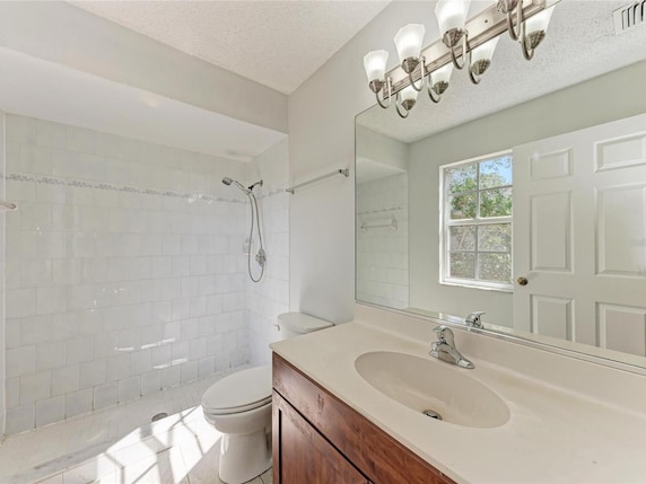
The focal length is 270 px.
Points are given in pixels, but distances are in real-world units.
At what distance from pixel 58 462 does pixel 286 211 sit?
1975mm

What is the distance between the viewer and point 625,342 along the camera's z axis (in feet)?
2.43

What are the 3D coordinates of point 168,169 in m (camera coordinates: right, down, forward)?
(-1.32, -0.62, 2.20)

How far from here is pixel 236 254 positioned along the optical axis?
255cm

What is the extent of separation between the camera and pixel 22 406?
1.60 m

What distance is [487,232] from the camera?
0.99 m

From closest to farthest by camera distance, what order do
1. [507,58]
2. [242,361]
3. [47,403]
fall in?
[507,58], [47,403], [242,361]

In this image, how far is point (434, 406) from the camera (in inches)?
35.5

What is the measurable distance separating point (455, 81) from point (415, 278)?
0.82 meters

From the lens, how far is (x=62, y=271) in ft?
5.76

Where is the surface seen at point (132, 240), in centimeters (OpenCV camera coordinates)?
(-152, -1, 203)

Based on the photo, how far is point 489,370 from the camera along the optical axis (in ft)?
2.94

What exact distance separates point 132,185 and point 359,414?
2275 mm

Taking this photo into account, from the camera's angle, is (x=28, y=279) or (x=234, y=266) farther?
(x=234, y=266)

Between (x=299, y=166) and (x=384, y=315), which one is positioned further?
(x=299, y=166)

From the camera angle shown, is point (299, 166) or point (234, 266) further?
point (234, 266)

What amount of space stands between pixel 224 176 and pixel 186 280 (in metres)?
1.02

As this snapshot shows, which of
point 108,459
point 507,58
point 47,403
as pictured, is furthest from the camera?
point 47,403

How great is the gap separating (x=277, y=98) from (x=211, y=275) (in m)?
1.61

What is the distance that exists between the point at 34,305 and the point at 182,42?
1.93 meters

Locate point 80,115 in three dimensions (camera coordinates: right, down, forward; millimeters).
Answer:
(-1600, -832, 1664)

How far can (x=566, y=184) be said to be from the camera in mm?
827

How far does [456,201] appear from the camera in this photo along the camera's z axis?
3.55ft
